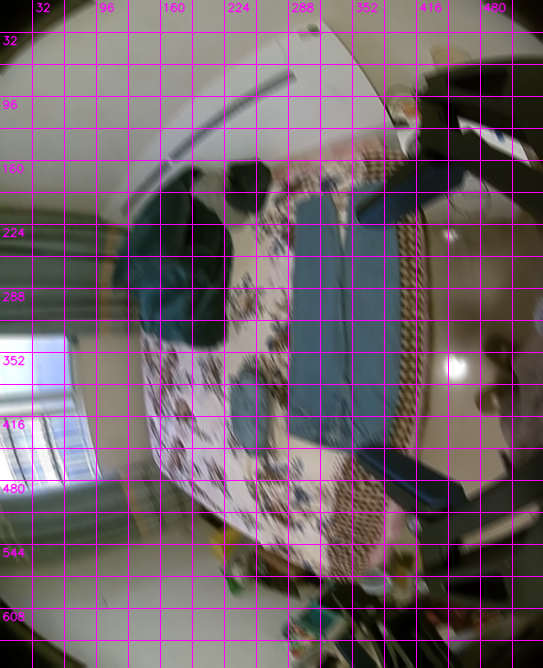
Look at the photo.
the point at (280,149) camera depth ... 0.836 metres
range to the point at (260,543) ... 1.425 metres
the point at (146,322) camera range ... 1.273 metres
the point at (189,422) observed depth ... 1.281 metres
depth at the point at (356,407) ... 0.703 metres
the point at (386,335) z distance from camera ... 0.653 metres
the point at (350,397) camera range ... 0.719 metres
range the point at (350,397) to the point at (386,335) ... 0.214 metres
